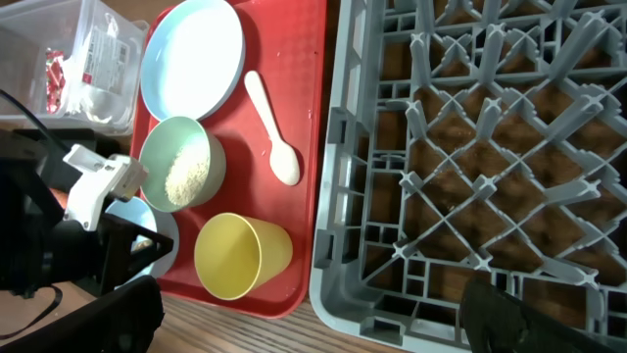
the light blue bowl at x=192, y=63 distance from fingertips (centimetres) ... 44.0
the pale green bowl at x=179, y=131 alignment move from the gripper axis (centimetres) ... left: 17.1 / down: 4.7
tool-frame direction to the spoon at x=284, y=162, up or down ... down
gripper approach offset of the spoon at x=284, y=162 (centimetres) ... 26.5
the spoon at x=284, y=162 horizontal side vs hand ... left
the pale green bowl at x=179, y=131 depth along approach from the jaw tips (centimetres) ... 32.2
